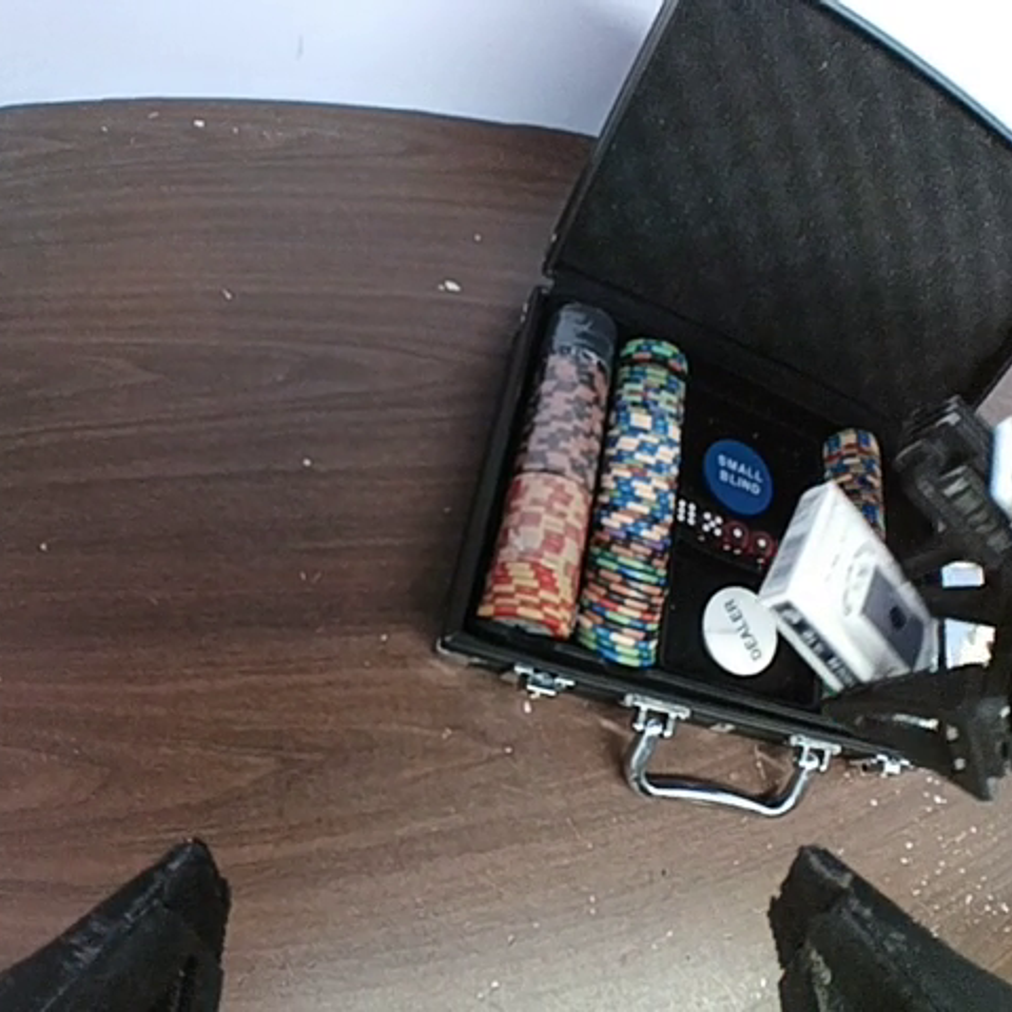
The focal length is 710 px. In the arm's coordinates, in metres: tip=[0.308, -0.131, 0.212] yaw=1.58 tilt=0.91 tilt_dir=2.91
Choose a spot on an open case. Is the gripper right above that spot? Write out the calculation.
Open case: pixel (812, 211)
Where the gripper would land: (357, 857)
Gap right in the picture ≈ 0.199 m
Gap up in the picture ≈ 0.306 m
Picture right, in the arm's axes = (cos(yaw), sin(yaw)) = (cos(1.58), sin(1.58)) = (-0.009, 1.000)
Picture up, in the arm's axes = (-sin(yaw), cos(yaw)) = (-1.000, -0.009)
Move = gap right × picture right + gap up × picture up = 0.199 × (-0.009, 1.000) + 0.306 × (-1.000, -0.009) = (-0.308, 0.196) m
New position = tip + move = (0.308, -0.131) + (-0.308, 0.196) = (0.000, 0.065) m
Distance to move = √((-0.308)² + 0.196²) = 0.365 m
Lined up (within 0.02 m)? 0.365 ≥ 0.02, so no
